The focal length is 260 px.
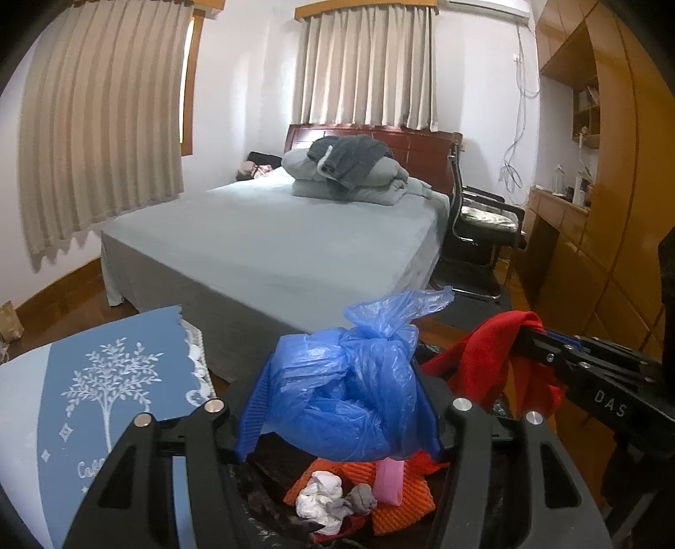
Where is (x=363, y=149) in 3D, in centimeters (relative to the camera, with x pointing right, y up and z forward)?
(14.6, 76.9, 128.9)

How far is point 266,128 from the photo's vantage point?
2.569m

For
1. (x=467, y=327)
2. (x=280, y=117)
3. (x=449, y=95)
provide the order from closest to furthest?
(x=467, y=327), (x=449, y=95), (x=280, y=117)

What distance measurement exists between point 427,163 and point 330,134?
3.310 feet

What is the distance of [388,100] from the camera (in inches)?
72.85

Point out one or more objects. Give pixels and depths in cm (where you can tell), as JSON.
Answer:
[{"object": "black chair", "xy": [481, 228], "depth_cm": 130.5}, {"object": "grey bed", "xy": [274, 236], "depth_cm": 88.6}, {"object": "crumpled blue plastic bag", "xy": [358, 380], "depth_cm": 9.7}, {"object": "blue tree-print cloth", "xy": [84, 401]}, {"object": "red cloth", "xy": [489, 359], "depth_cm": 15.5}]

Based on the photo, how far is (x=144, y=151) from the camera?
144.1 centimetres

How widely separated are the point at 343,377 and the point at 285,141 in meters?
2.962

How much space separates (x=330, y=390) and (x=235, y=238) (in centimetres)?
87.8

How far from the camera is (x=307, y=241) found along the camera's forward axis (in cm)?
85.3

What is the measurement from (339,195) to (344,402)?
57.27 inches

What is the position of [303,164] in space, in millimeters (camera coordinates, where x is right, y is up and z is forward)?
(-207, 758, 1460)

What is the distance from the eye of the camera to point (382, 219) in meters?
1.146

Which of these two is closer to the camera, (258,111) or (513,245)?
(513,245)

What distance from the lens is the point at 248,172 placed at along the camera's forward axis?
99.20 inches

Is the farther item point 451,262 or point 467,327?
point 451,262

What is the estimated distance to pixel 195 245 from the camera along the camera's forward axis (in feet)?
2.638

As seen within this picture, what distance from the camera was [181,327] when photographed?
0.387 m
